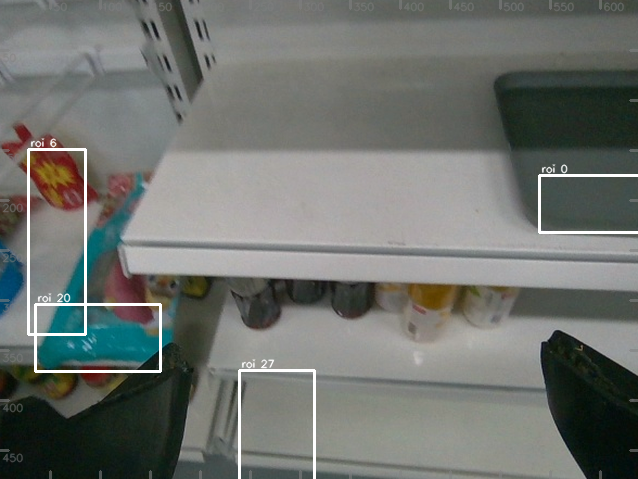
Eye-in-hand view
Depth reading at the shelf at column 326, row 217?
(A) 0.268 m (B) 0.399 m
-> B
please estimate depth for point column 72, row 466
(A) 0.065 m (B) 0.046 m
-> A
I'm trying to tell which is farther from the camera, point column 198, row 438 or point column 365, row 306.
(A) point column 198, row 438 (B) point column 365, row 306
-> A
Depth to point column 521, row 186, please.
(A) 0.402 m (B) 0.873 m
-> A
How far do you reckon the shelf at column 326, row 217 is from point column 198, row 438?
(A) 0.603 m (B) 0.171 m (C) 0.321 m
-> A
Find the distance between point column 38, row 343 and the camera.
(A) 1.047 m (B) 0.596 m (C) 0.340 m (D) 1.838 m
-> B
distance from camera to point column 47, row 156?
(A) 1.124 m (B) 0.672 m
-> B
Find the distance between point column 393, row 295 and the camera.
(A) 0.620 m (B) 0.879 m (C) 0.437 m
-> A
